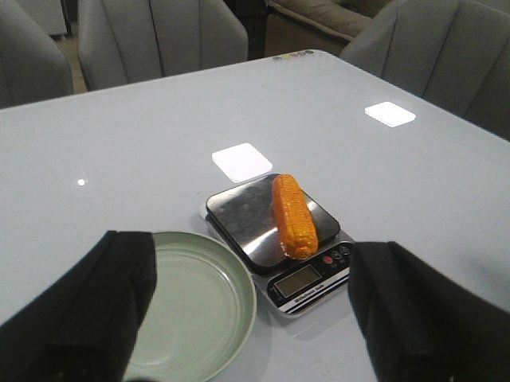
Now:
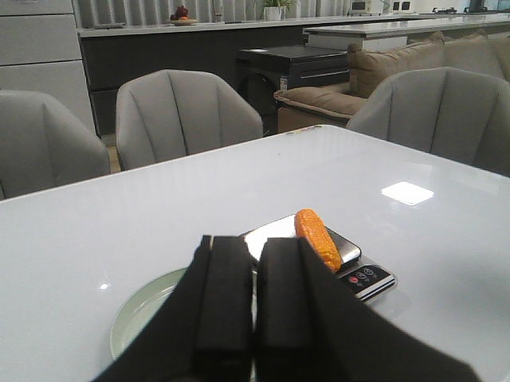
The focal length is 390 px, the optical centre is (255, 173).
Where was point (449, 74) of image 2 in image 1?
[461, 6]
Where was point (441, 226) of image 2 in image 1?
[425, 194]
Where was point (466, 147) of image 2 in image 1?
[463, 91]
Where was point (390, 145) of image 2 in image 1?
[384, 84]
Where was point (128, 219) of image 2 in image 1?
[87, 157]
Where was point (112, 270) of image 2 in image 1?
[65, 224]
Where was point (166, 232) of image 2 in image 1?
[130, 179]
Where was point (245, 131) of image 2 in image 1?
[227, 48]
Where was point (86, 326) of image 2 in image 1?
[32, 295]
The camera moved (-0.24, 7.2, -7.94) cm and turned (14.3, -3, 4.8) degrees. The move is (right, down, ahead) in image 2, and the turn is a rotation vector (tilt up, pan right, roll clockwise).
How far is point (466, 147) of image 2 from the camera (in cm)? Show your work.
Match in image 1: (463, 91)
Lens distortion: small
With the camera's turn undone = (463, 91) rotated by (-14.3, 3, -4.8) degrees = (480, 171)
Disparity in y = 171 - 147 = 24 px
Pixels from centre = 171 - 173 = -2 px
Depth = (focal length · move down - pixels from centre · move ahead) / disparity = (390 · 7.2 - (-2) · (-7.94)) / 24 = (2808 - 15.88) / 24 = 2792.12 / 24 = 116.3 cm
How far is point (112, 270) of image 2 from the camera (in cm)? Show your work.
Match in image 1: (65, 224)
Lens distortion: small
With the camera's turn undone = (65, 224) rotated by (-14.3, 3, -4.8) degrees = (87, 342)
Disparity in y = 342 - 270 = 72 px
Pixels from centre = 342 - 173 = 169 px
Depth = (focal length · move down - pixels from centre · move ahead) / disparity = (390 · 7.2 - 169 · (-7.94)) / 72 = (2808 - (-1341.86)) / 72 = 4149.86 / 72 = 57.6 cm
